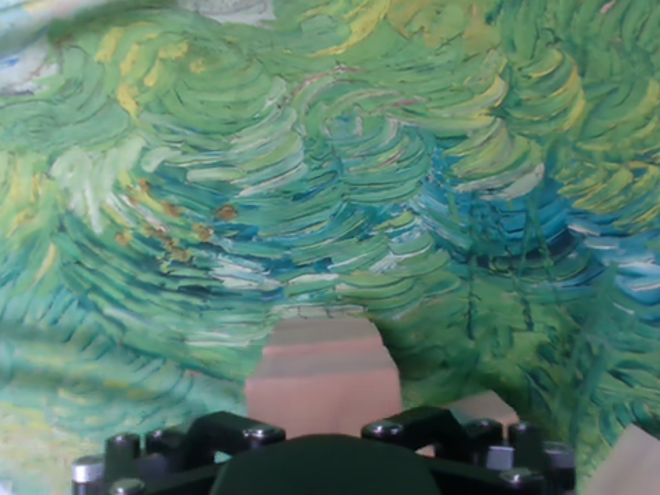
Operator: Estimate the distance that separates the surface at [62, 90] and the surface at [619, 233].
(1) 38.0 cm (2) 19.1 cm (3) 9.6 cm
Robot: 1
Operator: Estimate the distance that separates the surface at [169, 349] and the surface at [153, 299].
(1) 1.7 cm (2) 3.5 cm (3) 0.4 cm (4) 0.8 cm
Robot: 2
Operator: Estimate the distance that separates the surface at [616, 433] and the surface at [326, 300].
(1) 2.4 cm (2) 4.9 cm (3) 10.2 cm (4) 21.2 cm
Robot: 4
